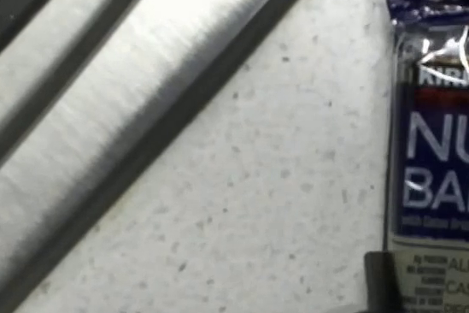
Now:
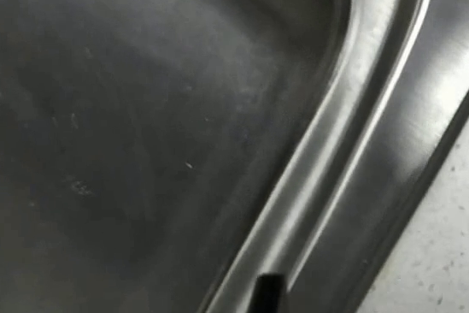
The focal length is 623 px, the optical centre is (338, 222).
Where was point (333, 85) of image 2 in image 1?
out of view
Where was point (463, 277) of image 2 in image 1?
[220, 242]
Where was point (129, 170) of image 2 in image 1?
out of view
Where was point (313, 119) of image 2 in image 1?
out of view
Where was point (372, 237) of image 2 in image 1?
[108, 157]
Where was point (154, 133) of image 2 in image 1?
out of view
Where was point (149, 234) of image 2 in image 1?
out of view
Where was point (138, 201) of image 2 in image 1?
out of view
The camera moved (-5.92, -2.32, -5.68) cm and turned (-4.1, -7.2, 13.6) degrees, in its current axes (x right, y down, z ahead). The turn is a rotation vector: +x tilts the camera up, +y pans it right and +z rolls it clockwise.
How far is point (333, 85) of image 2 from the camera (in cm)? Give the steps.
Match in image 1: out of view, so can't triangulate
Estimated depth ≈ 23.1 cm
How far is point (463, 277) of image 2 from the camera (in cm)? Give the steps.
Match in image 1: (220, 242)
Lens distortion: small
Corrected for the turn = (220, 242) rotated by (4.1, 7.2, -13.6) degrees = (302, 215)
Shift in x = 302 − 463 = -161 px
Pixels from centre = 302 − 338 = -36 px
Depth = (focal length × move right − pixels from centre × move ahead) / shift = (623 × (-5.92) − (-36) × (-5.68)) / (-161) = (-3688.16 − 204.48) / (-161) = -3892.64 / (-161) = 24.2 cm
